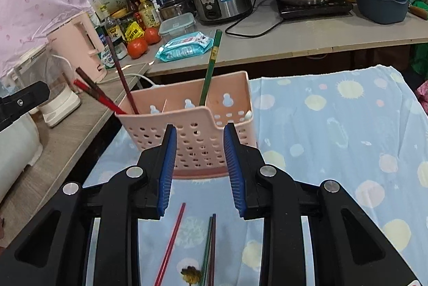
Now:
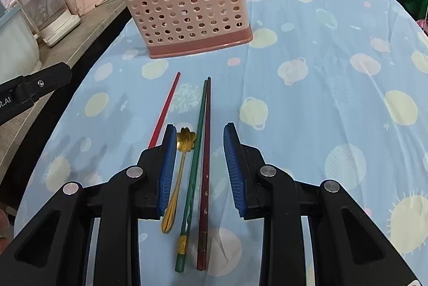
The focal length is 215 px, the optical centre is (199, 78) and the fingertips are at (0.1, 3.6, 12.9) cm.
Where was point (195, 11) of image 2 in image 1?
[201, 149]
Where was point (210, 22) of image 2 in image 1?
[216, 156]
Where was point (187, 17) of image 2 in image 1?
[192, 152]
